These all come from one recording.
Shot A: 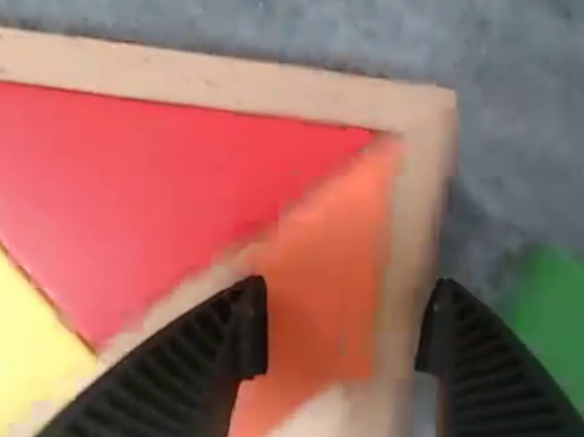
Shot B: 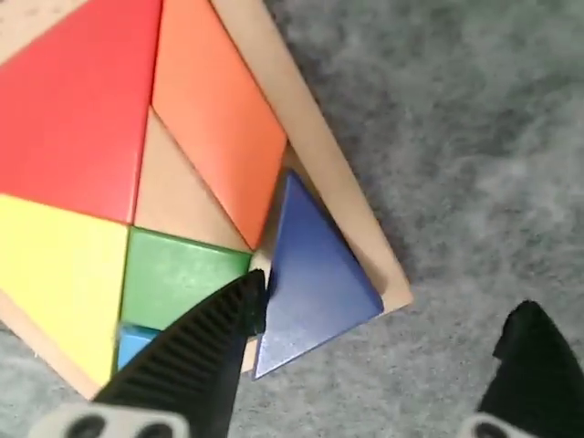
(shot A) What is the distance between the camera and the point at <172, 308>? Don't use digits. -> Thirteen centimetres
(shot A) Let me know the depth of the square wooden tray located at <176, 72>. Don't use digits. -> Twelve centimetres
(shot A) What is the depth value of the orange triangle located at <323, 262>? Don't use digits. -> Thirteen centimetres
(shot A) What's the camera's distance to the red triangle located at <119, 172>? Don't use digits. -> Twelve centimetres
